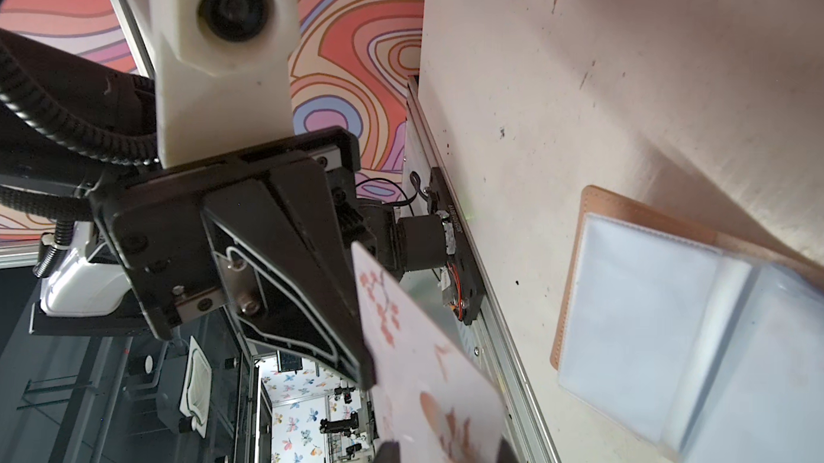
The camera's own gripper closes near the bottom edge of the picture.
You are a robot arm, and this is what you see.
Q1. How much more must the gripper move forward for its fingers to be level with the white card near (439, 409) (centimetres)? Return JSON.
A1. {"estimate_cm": 0.8}

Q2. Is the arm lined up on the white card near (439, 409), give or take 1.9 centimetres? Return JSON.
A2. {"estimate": true}

